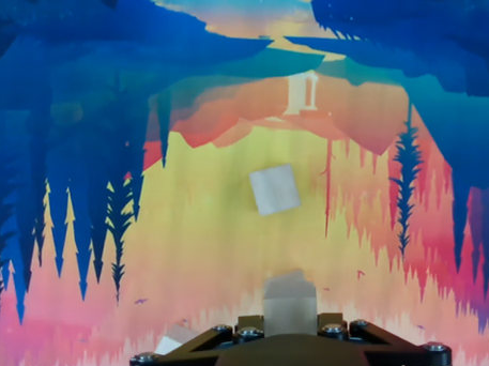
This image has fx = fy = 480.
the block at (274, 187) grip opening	28 millimetres
